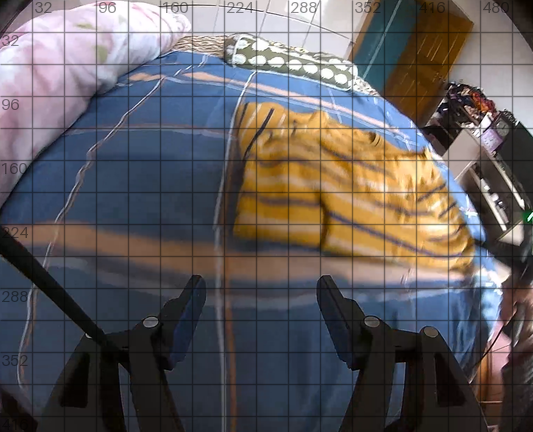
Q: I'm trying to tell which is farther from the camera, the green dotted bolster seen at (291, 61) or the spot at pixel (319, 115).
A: the green dotted bolster seen at (291, 61)
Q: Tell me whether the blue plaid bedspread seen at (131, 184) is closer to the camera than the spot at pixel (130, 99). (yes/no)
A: yes
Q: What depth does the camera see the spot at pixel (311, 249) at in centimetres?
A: about 20.0 cm
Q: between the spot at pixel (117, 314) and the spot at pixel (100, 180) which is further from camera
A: the spot at pixel (100, 180)
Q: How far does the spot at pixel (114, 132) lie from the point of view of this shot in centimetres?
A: about 24.1 cm
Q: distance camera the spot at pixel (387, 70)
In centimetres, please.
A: about 232.7 cm
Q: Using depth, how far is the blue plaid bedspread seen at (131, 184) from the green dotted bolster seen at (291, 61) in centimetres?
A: about 55.0 cm
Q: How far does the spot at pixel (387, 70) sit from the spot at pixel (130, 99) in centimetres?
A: about 357.6 cm
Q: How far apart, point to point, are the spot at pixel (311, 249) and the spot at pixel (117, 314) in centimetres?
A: about 18.0 cm
